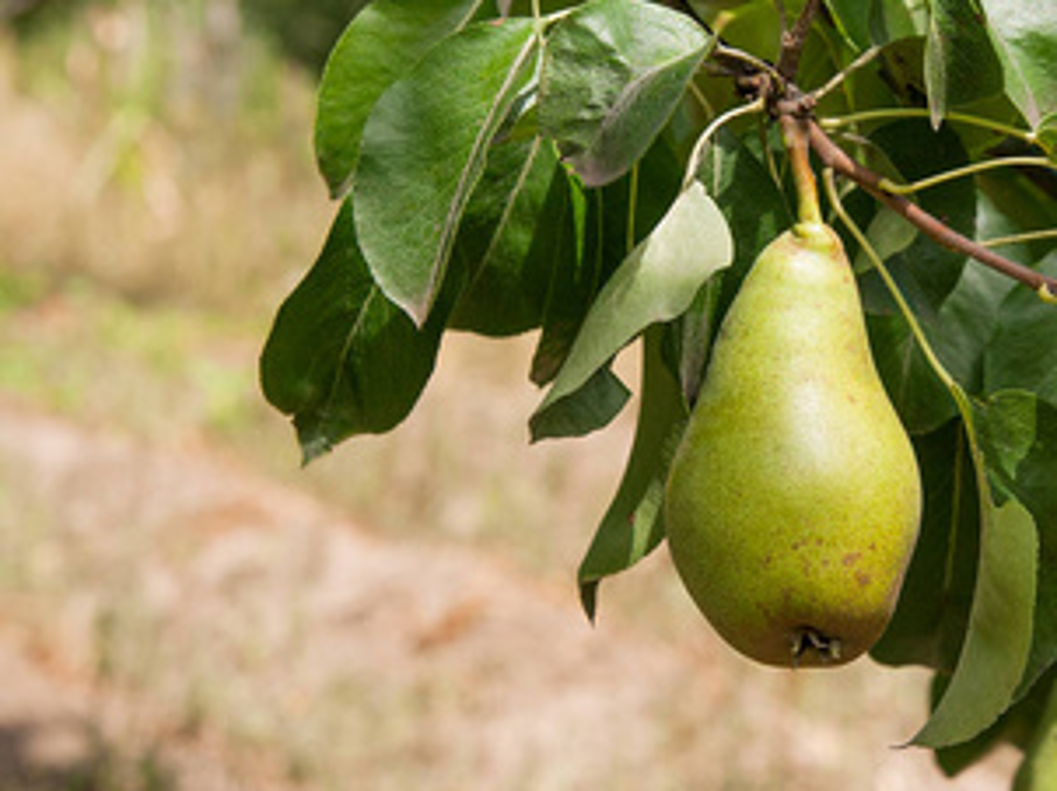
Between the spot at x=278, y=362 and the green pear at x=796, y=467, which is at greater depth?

spot at x=278, y=362

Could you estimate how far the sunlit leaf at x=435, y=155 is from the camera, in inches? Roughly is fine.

24

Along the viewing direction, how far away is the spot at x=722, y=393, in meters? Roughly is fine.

0.59

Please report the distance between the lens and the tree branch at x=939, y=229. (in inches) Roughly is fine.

24

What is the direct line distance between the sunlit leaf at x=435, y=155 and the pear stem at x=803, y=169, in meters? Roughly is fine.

0.08

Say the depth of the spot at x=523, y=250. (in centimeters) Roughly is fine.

67

